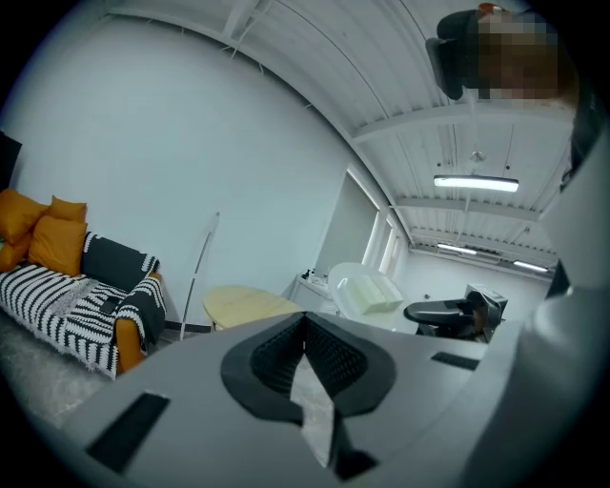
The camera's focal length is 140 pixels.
[request] Let me know the depth of the spot at pixel (350, 209).
[reply] 2.31 m
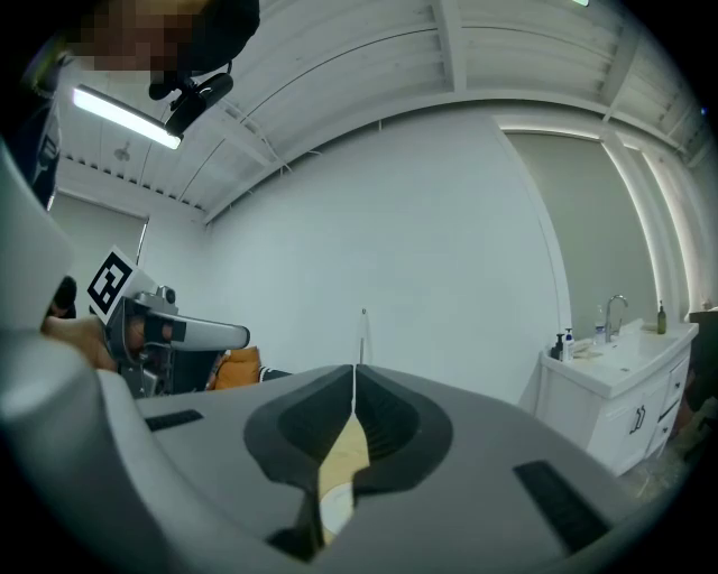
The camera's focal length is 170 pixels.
[request] Let me know the depth of the spot at pixel (255, 191).
[reply] 1.79 m
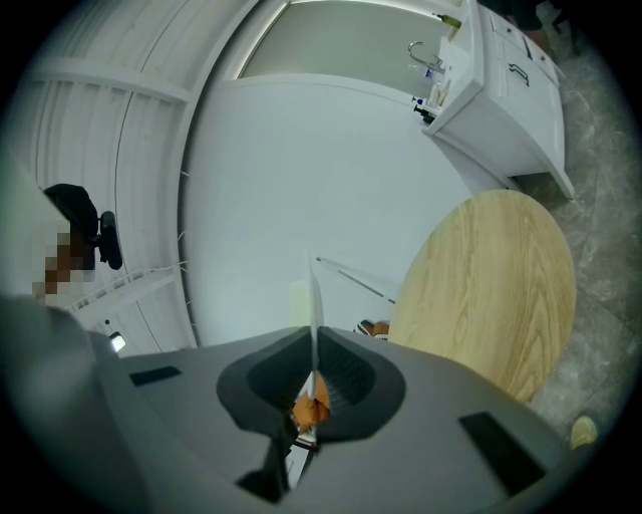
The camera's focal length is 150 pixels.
[request] Let me know the depth of the spot at pixel (283, 122).
[reply] 0.84 m
